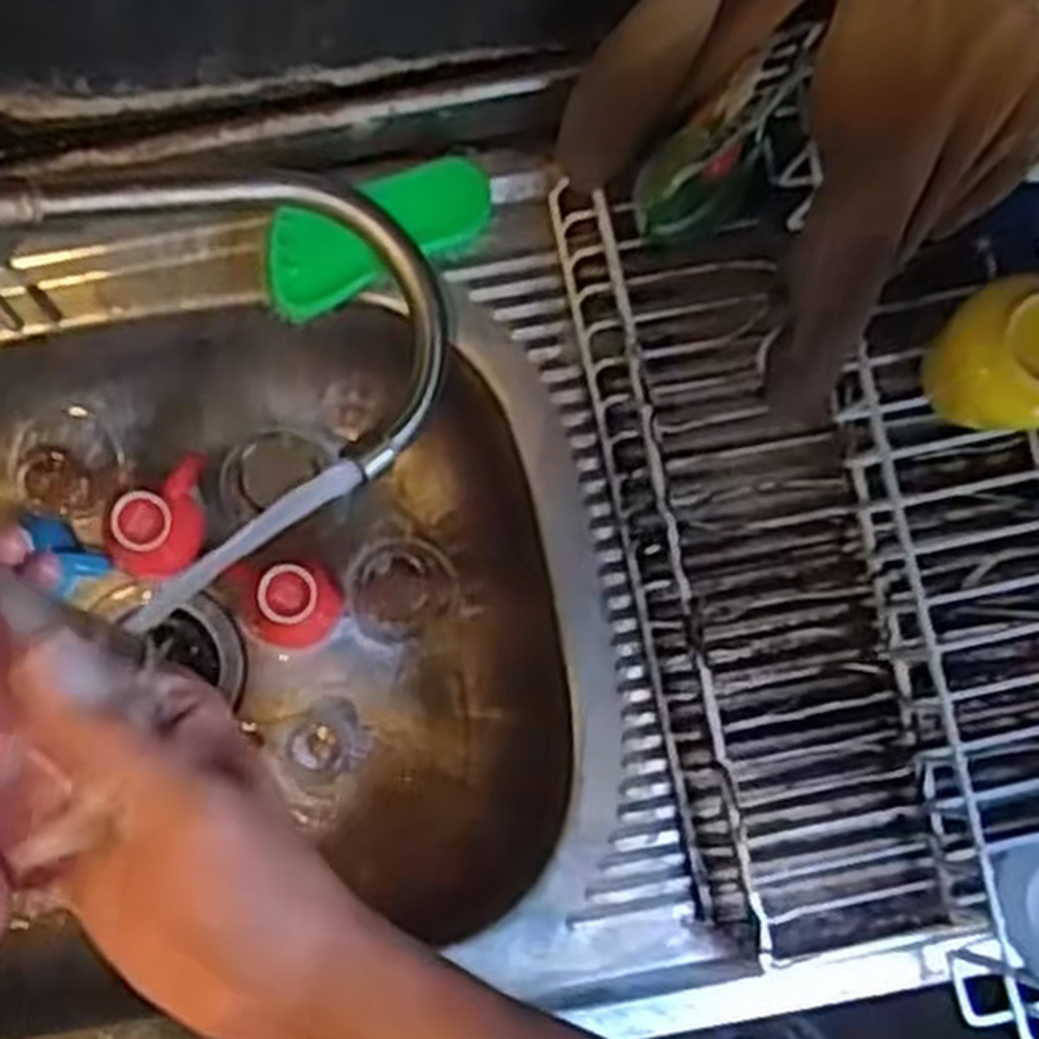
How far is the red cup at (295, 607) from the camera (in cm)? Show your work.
Edge pixels: (244, 606), (345, 606)
Real size ~ 6.1 cm
Apparent size = 345 - 244 = 101 px
Focal length ~ 1260 px
Depth = focal length * real size / apparent size = 1260 * 6.1 / 101 = 76.1 cm
